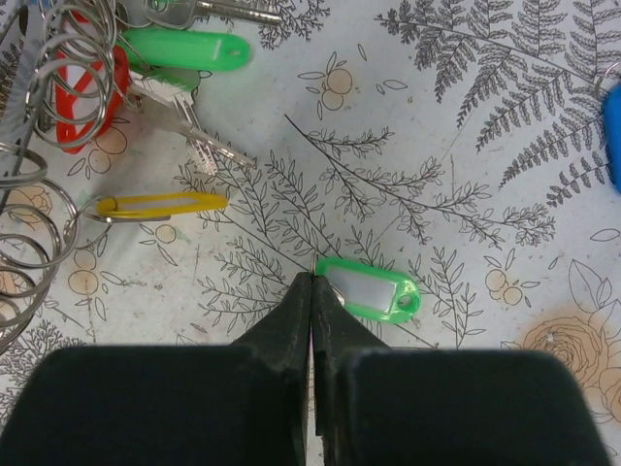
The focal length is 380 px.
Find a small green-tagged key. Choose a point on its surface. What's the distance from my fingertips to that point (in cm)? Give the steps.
Where the fingertips would meet: at (312, 284), depth ≈ 14.9 cm
Small green-tagged key: at (380, 295), depth ≈ 16.1 cm
Ahead = object depth - fingertip depth = 16.1 - 14.9 = 1.2 cm
Right of the fingertips ≈ 2.9 cm
Down from the fingertips ≈ 0.6 cm
Straight-line distance = √(ahead² + right² + down²) = √(1.2² + 2.9² + 0.6²) = 3.2 cm
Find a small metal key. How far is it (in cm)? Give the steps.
Pixel: (176, 15)
Edge pixels: (146, 14), (277, 14)
Span in pixels = 277 - 146 = 131 px
Actual span ≈ 5.0 cm
Distance from the camera = focal length · actual span / span in pixels = 380 · 5.0 / 131 = 14.5 cm
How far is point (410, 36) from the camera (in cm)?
14.7
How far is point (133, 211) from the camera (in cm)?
12.9
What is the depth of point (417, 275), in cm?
16.1
